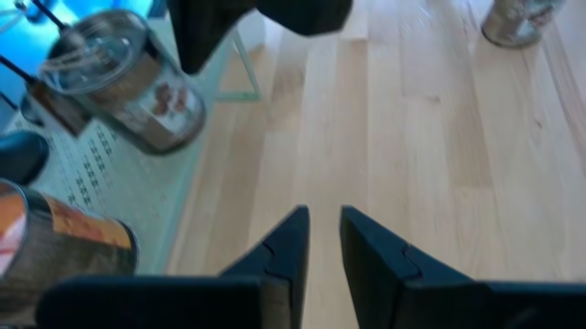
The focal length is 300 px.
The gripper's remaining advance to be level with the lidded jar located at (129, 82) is 0.110 m.
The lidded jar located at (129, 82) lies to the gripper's left.
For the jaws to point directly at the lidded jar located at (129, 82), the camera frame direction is up.
